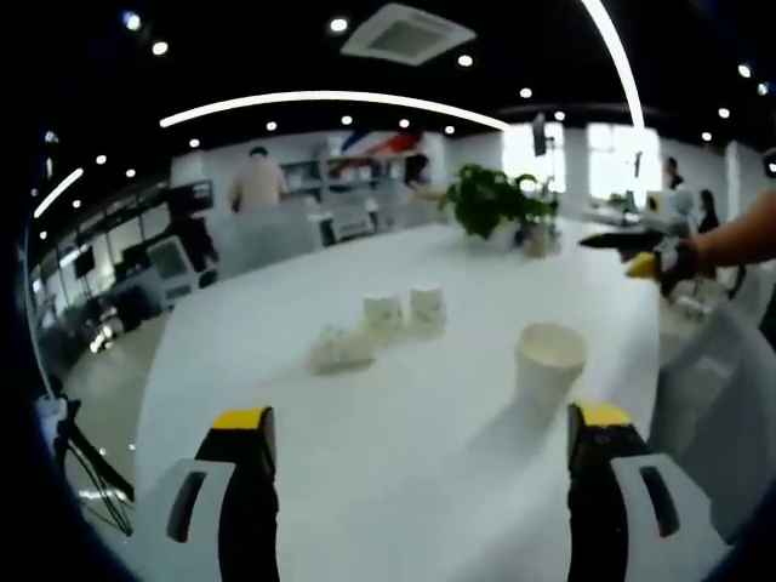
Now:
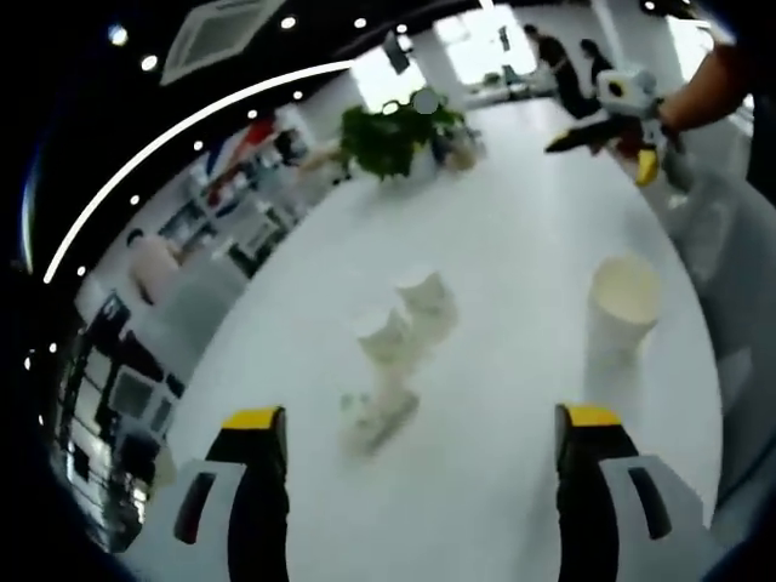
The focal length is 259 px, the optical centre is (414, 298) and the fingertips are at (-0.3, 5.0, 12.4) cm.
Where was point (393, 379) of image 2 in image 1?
[367, 337]
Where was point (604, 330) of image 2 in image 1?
[523, 373]
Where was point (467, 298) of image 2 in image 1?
[456, 329]
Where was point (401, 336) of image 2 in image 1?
[391, 315]
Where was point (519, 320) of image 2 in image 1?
[481, 359]
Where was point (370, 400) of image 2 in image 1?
[342, 335]
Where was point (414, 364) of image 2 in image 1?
[389, 343]
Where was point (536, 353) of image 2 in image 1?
[476, 382]
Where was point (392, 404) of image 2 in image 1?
[354, 354]
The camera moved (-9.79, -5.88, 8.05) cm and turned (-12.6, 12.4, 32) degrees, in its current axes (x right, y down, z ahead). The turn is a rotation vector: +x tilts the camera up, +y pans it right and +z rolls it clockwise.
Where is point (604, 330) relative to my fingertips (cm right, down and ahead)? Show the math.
Match in image 1: (523, 373)
Lens distortion: too large to triangulate
Depth by eye ≈ 17.1 cm
Right of the camera ≈ 15.8 cm
Down from the camera ≈ 2.6 cm
From the fingertips = (right, down, depth) - fingertips = (15.8, 2.6, 17.1) - (-0.3, 5.0, 12.4) = (16.1, -2.4, 4.7) cm
Is that point where the fingertips would close? no
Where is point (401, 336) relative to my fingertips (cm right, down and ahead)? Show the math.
Match in image 1: (391, 315)
Lens distortion: small
With the camera's turn undone = (391, 315) rotated by (12.6, -12.4, -32) degrees = (332, 286)
Parallax in x = 332 - 401 = -69 px
Pixels from centre = 332 - 414 = -82 px
Depth = (focal length * move right - pixels from centre * move ahead) / parallax = (259 * (-9.79) - (-82) * 8.05) / (-69) = (-2535.61 - (-660.1)) / (-69) = -1875.51 / (-69) = 27.2 cm
Right of the camera = (x - centre x) * depth / focal length = (401 - 414) * 27.2 / 259 = -1.4 cm
Down from the camera = (y - centre y) * depth / focal length = (336 - 298) * 27.2 / 259 = 4.0 cm
From the fingertips = (right, down, depth) - fingertips = (-1.4, 4.0, 27.2) - (-0.3, 5.0, 12.4) = (-1.1, -1.0, 14.8) cm
Is that point where the fingertips would close? no
